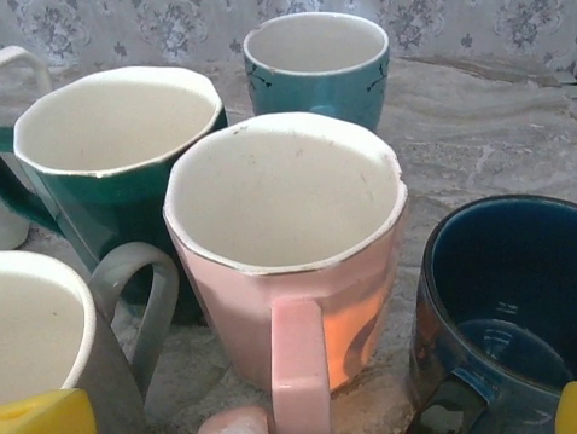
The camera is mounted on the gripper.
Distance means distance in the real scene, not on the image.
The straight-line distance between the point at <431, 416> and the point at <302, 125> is 115 mm.
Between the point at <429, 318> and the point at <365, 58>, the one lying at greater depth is the point at <365, 58>.
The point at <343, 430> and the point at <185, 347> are 91 mm apart.
